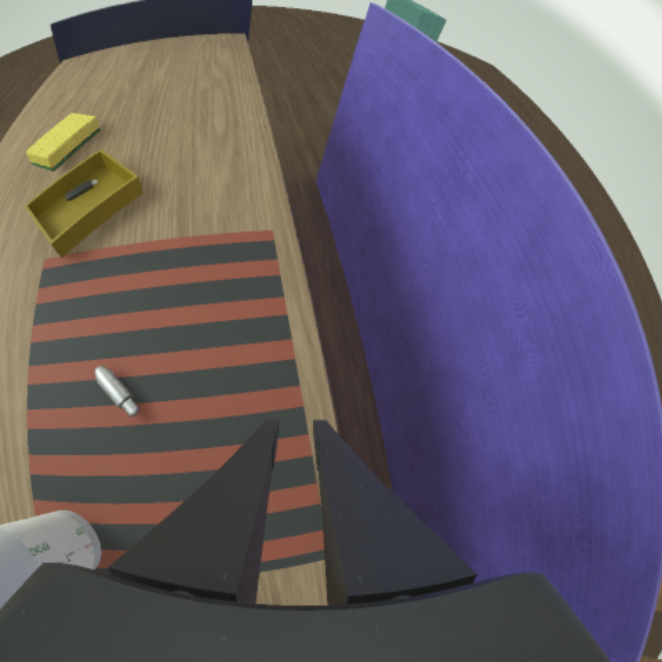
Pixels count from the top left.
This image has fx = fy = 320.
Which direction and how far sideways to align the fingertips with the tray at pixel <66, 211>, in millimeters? 276 millimeters to the left.
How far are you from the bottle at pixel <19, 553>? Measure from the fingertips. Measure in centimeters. 18.7 centimeters in a straight line.
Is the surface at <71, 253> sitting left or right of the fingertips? Left, I think.
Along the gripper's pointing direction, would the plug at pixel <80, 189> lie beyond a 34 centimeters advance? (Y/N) N
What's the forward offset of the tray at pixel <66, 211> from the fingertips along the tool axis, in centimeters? Something like 15.2 centimeters.
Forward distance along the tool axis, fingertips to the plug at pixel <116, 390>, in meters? 0.066 meters forward.
